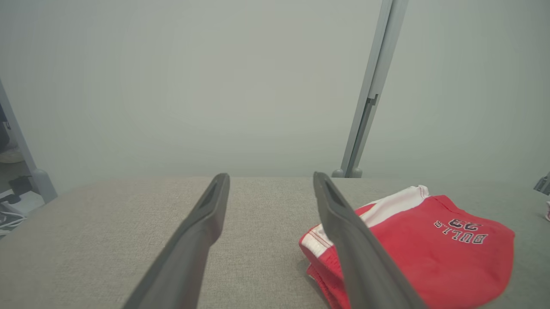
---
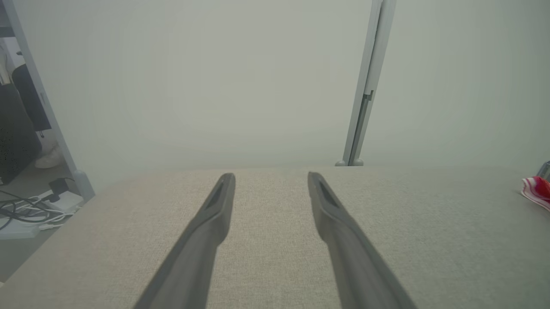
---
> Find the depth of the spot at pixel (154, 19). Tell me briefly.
56 centimeters from the camera.
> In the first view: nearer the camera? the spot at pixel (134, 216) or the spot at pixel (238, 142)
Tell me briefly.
The spot at pixel (134, 216) is closest.
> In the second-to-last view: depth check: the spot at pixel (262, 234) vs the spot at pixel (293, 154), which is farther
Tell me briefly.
My answer is the spot at pixel (293, 154).
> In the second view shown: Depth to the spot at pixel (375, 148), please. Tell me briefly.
About 82 centimeters from the camera.
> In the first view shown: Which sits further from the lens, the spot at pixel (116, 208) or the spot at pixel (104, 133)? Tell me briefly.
It would be the spot at pixel (104, 133).
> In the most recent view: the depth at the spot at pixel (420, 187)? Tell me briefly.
About 42 centimeters from the camera.
